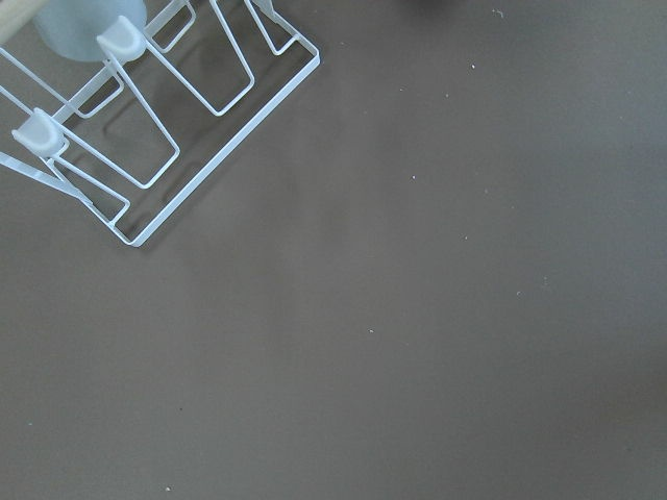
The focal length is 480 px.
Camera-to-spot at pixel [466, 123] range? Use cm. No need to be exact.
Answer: 41
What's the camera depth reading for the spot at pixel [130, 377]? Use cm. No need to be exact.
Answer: 39
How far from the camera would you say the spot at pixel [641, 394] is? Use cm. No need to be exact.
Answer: 37
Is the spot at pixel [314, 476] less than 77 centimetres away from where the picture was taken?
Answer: yes
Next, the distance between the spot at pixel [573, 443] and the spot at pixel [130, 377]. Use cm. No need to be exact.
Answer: 35
